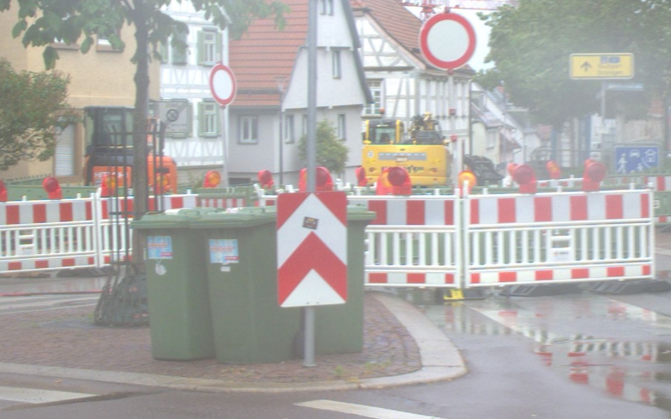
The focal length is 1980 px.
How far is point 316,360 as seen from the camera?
2018 centimetres

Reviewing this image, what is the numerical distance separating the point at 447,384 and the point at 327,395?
737 centimetres

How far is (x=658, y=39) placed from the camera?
1626 inches

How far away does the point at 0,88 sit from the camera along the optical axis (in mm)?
33967

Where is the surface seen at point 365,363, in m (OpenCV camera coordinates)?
(0.30, 1.56, 20.12)

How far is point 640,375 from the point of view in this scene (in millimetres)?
20391

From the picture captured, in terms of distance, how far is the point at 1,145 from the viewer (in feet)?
116

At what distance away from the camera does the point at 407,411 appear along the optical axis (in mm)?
13006

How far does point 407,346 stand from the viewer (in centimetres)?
1296

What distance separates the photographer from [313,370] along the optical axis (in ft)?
65.8

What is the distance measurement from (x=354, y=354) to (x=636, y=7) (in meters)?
22.7

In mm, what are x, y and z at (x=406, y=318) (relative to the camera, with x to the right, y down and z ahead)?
(471, 717, 13040)

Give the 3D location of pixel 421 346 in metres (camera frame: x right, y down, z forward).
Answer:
(0.56, 0.89, 12.97)

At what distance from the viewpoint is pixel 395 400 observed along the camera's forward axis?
1270 centimetres
